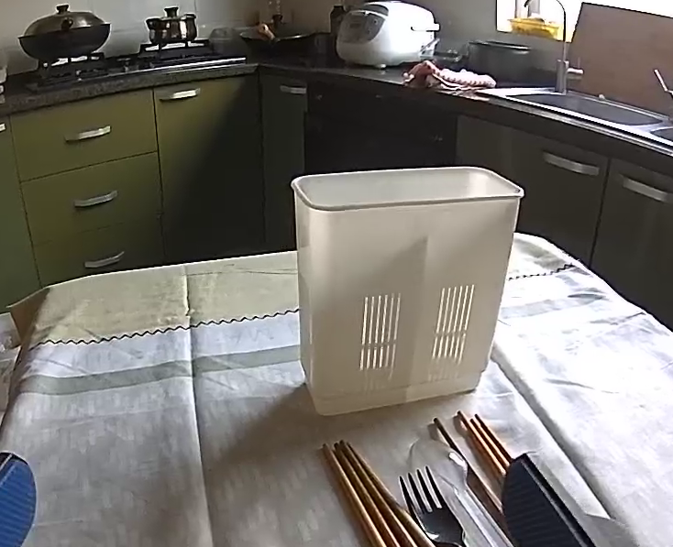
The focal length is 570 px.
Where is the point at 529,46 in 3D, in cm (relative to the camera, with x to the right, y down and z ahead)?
(62.6, -71.8, 162.0)

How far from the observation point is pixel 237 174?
1988mm

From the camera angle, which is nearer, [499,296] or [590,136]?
[499,296]

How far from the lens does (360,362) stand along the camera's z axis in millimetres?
373

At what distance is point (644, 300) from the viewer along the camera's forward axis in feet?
3.25

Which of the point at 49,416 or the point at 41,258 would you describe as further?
the point at 41,258

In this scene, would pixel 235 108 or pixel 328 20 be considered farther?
pixel 328 20

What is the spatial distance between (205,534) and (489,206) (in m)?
0.26

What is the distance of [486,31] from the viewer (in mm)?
1741

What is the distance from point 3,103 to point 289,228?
107.7 centimetres

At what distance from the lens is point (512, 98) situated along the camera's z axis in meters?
1.22

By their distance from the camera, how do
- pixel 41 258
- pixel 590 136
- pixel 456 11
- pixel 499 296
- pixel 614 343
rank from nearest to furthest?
pixel 499 296, pixel 614 343, pixel 590 136, pixel 41 258, pixel 456 11

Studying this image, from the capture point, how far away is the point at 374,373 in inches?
14.99

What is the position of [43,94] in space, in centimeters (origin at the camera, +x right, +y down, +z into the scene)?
(-86.3, -55.4, 147.5)

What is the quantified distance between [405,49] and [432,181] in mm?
1432

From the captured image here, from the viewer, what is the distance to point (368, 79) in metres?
1.46

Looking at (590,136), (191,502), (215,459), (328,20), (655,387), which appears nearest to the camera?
(191,502)

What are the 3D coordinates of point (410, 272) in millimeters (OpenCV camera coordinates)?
(46, -1, 349)

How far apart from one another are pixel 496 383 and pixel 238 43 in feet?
6.84

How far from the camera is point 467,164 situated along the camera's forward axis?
1.28m

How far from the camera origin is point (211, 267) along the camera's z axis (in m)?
0.60

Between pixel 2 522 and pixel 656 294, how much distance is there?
1.11 metres

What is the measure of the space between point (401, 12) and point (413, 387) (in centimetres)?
154.0
